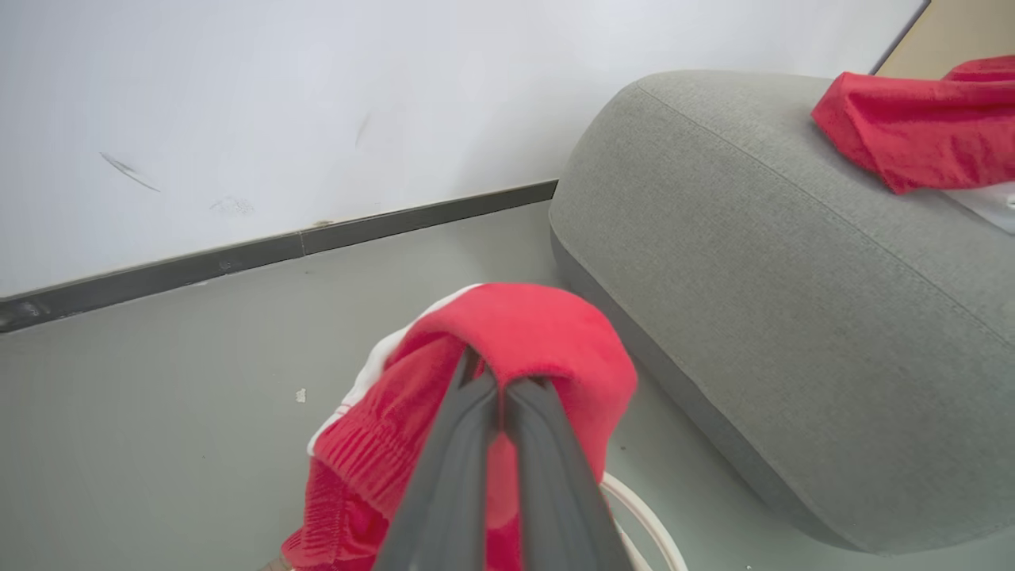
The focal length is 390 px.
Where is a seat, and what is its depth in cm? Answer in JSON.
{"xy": [753, 261], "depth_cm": 34.3}
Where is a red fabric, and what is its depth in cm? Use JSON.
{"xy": [507, 340], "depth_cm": 8.4}
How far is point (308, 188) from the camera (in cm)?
51.3
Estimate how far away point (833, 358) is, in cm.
30.4
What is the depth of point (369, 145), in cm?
51.9
